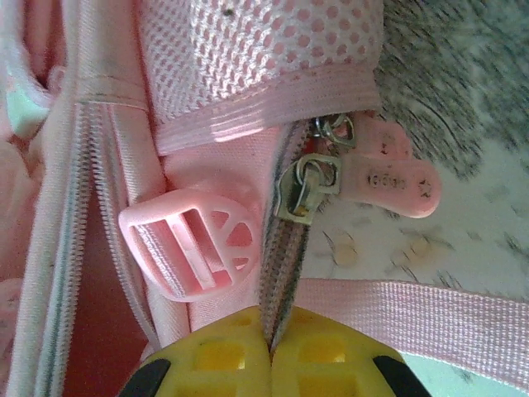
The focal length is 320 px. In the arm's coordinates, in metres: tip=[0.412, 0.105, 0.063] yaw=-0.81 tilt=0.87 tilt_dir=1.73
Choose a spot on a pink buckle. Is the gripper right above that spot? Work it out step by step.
Pink buckle: at (194, 240)
Spot straight below the gripper: (350, 289)
Error right in the image ≈ -0.015 m
Error up in the image ≈ 0.024 m
Image right, in the arm's axes = (cos(yaw), sin(yaw)) = (cos(-0.81), sin(-0.81)) = (0.689, -0.724)
Image up, in the arm's axes = (-sin(yaw), cos(yaw)) = (0.724, 0.689)
Move = error right × image right + error up × image up = -0.015 × (0.689, -0.724) + 0.024 × (0.724, 0.689) = (0.007, 0.027) m
Target = tip + move = (0.412, 0.105) + (0.007, 0.027) = (0.419, 0.132) m
Distance to move = √(0.007² + 0.027²) = 0.028 m
Lined up (within 0.02 m)? 0.028 ≥ 0.02, so no
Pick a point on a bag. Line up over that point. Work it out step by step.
Bag: at (281, 274)
Spot straight below the gripper: (350, 289)
Error right in the image ≈ 0.014 m, after correcting for the viewing angle (in raw pixels, the point is left of the landing spot)
Error up in the image ≈ 0.018 m
Image right, in the arm's axes = (cos(yaw), sin(yaw)) = (cos(-0.81), sin(-0.81)) = (0.689, -0.724)
Image up, in the arm's axes = (-sin(yaw), cos(yaw)) = (0.724, 0.689)
Move = error right × image right + error up × image up = 0.014 × (0.689, -0.724) + 0.018 × (0.724, 0.689) = (0.023, 0.002) m
Target = tip + move = (0.412, 0.105) + (0.023, 0.002) = (0.435, 0.107) m
Distance to move = √(0.023² + 0.002²) = 0.023 m
Lined up to begin with (within 0.02 m)? 0.023 ≥ 0.02, so no
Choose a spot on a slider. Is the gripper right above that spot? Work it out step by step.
Slider: at (307, 188)
Spot straight below the gripper: (350, 289)
Error right in the image ≈ 0.020 m, after correcting for the viewing angle (in raw pixels, the point is left of the landing spot)
Error up in the image ≈ 0.037 m
Image right, in the arm's axes = (cos(yaw), sin(yaw)) = (cos(-0.81), sin(-0.81)) = (0.689, -0.724)
Image up, in the arm's axes = (-sin(yaw), cos(yaw)) = (0.724, 0.689)
Move = error right × image right + error up × image up = 0.020 × (0.689, -0.724) + 0.037 × (0.724, 0.689) = (0.041, 0.011) m
Target = tip + move = (0.412, 0.105) + (0.041, 0.011) = (0.453, 0.116) m
Distance to move = √(0.041² + 0.011²) = 0.042 m
Lined up (within 0.02 m)? 0.042 ≥ 0.02, so no
